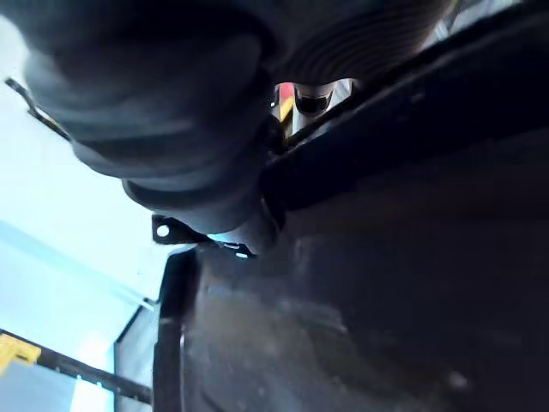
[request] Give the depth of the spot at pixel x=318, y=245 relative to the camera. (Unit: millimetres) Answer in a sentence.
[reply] The distance between the lens and the spot at pixel x=318, y=245 is 120 millimetres.
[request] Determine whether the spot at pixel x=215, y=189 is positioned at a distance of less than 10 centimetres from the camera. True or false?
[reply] true
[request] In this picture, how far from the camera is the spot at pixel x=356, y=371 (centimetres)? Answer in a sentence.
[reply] The spot at pixel x=356, y=371 is at a depth of 10.1 centimetres.
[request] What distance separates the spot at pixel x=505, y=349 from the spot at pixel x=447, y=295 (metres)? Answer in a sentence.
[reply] The distance separating the spot at pixel x=505, y=349 and the spot at pixel x=447, y=295 is roughly 0.019 metres.
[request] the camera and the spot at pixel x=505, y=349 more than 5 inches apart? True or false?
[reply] false
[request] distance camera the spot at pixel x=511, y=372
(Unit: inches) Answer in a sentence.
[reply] The depth of the spot at pixel x=511, y=372 is 2.8 inches.
